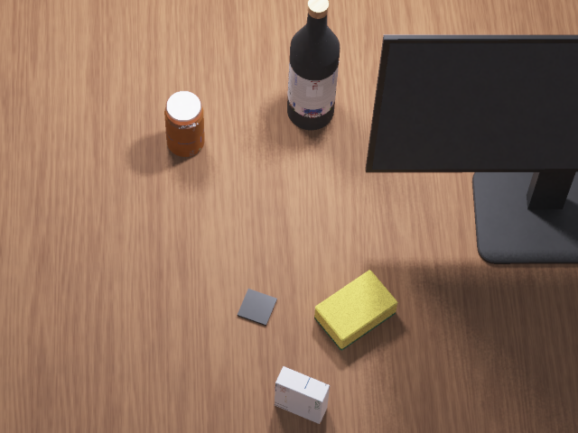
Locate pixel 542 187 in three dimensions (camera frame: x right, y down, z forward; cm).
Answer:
(38.6, -4.5, 264.1)

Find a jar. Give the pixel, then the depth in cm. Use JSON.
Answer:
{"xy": [184, 124], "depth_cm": 265.1}

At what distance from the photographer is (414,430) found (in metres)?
2.543

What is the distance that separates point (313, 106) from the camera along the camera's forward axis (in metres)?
2.709

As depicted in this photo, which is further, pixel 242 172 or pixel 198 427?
pixel 242 172

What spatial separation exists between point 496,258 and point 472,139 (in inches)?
10.09

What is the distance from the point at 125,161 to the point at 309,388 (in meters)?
0.514

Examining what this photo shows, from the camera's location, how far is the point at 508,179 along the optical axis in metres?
2.730

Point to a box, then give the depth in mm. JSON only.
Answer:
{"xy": [302, 395], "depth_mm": 2475}

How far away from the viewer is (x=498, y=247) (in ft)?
8.773

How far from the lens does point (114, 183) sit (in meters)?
2.719

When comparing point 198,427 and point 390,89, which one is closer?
point 390,89

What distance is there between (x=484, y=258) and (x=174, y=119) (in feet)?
1.710

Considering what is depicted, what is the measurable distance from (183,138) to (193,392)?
0.402m

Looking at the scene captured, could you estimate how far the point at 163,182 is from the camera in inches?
107.17

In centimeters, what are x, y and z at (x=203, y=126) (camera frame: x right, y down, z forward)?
(-13.3, -14.0, 270.3)

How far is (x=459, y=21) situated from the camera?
9.439ft

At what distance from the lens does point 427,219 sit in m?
2.704

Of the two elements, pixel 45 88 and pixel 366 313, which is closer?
pixel 366 313
